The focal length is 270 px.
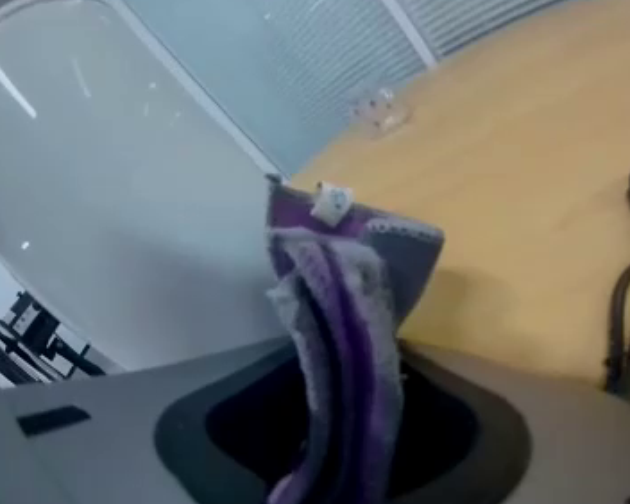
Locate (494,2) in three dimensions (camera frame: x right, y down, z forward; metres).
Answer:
(0.397, -0.549, 0.361)

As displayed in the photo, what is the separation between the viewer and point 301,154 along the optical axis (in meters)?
1.282

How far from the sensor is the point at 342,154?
52.3 centimetres

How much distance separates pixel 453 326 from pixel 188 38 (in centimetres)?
149.9

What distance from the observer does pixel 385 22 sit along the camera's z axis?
542 mm

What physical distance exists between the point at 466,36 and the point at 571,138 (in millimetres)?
574

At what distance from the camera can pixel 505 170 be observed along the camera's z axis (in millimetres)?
182

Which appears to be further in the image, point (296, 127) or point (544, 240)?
point (296, 127)

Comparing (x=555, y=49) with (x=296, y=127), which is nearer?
(x=555, y=49)

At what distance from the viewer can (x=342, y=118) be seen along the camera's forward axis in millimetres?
935

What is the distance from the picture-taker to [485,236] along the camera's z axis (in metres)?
0.165

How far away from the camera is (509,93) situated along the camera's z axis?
0.239 m

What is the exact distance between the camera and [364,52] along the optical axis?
65.6 centimetres

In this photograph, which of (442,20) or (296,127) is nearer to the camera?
(442,20)

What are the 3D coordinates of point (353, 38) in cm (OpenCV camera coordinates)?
(10.0, -62.4, 63.3)

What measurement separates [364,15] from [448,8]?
23.5 centimetres

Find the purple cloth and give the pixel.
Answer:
[340, 317]

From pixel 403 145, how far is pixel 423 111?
0.338ft
